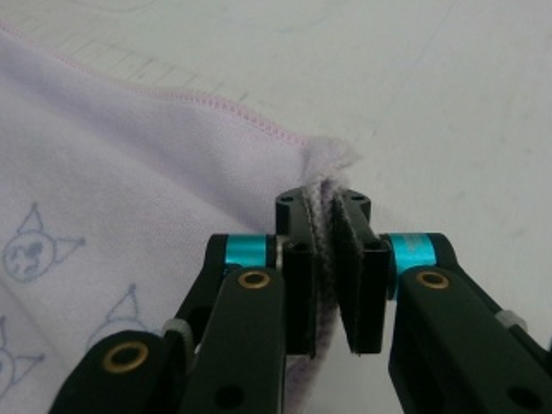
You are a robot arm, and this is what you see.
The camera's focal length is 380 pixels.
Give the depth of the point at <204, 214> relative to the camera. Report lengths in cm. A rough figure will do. 15 cm.
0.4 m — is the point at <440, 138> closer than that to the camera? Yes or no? Yes.
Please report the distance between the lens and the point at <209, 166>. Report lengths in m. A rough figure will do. 0.16 m.
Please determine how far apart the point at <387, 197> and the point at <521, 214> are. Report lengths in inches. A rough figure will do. 2 in.
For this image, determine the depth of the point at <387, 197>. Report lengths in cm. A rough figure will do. 17 cm.
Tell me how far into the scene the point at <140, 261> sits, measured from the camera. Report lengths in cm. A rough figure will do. 15 cm.
